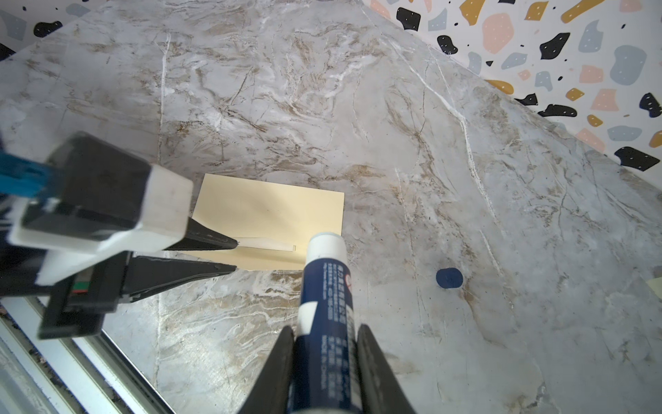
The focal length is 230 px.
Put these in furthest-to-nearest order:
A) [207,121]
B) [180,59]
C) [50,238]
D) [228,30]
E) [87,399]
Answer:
[228,30]
[180,59]
[207,121]
[87,399]
[50,238]

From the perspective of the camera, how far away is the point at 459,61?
502 mm

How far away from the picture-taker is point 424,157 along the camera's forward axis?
401 mm

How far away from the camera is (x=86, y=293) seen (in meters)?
0.135

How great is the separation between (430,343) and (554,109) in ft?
1.602

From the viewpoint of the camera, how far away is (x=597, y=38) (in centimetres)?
36.1

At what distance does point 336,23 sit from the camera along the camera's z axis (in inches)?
19.37

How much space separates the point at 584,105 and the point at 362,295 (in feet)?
1.708

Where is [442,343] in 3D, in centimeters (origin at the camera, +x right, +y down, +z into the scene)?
(15.6, 17.3, 31.0)

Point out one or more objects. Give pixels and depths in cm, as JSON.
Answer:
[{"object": "whitish strip", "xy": [266, 244], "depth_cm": 33.3}]

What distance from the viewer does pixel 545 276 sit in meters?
0.349

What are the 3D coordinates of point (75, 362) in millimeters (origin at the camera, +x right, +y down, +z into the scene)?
(-297, 175, 276)

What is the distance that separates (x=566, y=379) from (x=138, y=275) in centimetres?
49.8

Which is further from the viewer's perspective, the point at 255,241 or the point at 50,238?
the point at 255,241

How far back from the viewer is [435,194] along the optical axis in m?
0.380

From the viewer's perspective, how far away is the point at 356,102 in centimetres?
42.9

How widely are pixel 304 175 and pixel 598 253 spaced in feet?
1.573

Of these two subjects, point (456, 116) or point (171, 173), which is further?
point (456, 116)
